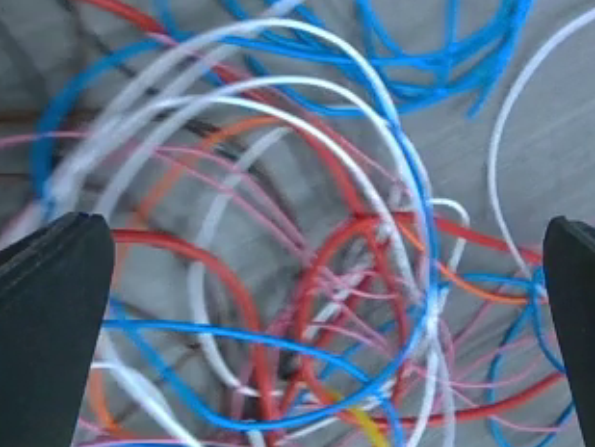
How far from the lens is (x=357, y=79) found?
216mm

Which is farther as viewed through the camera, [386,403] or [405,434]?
[405,434]

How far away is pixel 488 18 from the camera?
0.239m

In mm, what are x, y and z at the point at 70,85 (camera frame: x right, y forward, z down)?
(-52, 175, -32)

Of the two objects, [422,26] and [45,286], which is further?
[422,26]

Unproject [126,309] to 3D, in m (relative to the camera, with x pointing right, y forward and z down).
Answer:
(-0.046, 0.210, 0.022)

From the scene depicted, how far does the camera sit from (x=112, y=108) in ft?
0.596

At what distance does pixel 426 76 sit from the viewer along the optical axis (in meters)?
0.234

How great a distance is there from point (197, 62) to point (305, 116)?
1.37 inches

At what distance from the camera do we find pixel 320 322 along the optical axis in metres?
0.231

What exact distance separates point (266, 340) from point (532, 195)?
0.124 meters

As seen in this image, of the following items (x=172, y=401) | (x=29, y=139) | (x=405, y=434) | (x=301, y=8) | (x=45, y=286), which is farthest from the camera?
(x=405, y=434)

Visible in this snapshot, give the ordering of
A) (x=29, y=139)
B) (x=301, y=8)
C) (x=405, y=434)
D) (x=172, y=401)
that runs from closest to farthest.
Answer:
(x=29, y=139), (x=301, y=8), (x=172, y=401), (x=405, y=434)

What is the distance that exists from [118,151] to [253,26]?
4.7 centimetres

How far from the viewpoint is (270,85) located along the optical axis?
20.3 centimetres

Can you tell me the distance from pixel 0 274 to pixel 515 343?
0.225m

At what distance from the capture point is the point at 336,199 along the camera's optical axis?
0.754ft

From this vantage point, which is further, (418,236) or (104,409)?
(418,236)

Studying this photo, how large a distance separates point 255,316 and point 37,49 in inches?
3.61

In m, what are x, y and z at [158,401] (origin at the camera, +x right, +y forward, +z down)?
(-0.037, 0.214, 0.048)

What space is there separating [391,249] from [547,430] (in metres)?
0.134

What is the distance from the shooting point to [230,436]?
0.755ft

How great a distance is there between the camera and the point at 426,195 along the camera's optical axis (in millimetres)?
230
